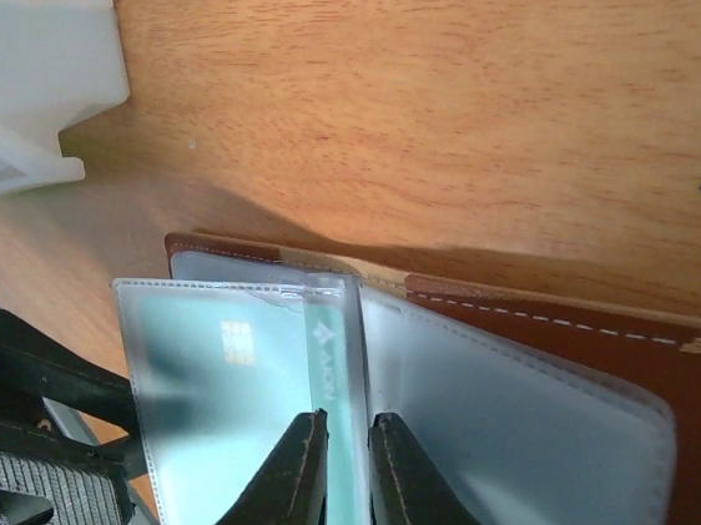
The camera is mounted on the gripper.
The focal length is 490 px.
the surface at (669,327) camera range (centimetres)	6.6
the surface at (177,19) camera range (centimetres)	13.5
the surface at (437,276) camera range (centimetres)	9.2
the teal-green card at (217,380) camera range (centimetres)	11.2
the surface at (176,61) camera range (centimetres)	14.0
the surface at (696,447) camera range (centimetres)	6.6
